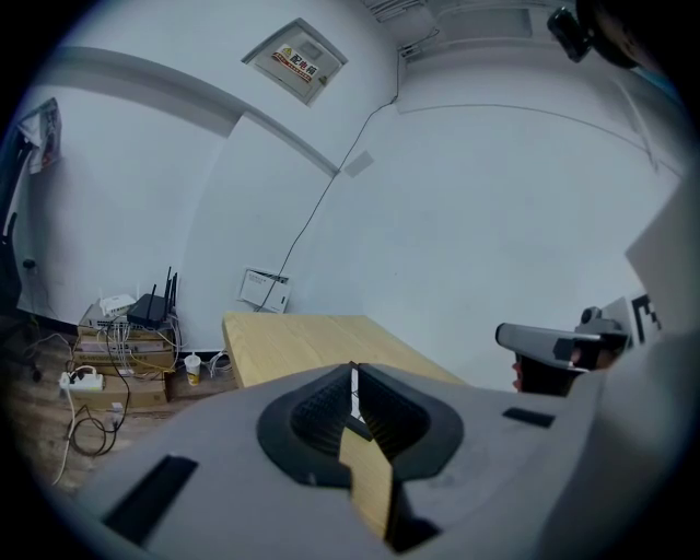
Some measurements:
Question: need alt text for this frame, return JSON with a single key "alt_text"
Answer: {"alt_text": "Fisheye view past a gripper's dark fingers toward a light wood tabletop, with white walls and networking gear on stacked boxes to the left"}

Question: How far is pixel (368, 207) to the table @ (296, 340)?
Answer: 31.4 in

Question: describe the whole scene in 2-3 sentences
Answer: A fisheye camera looks over a grey gripper with black fingers at a light wood tabletop in a white-walled room. On the left, a black router with antennas sits on stacked cardboard boxes amid tangled cables and a power strip, with a drink cup on the wood-look floor nearby. Another grey and black device is visible on the right, and a cable runs up the wall.

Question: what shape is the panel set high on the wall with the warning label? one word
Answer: Rectangular

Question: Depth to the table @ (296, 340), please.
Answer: 14.5 in

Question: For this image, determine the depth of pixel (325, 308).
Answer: 38.3 in

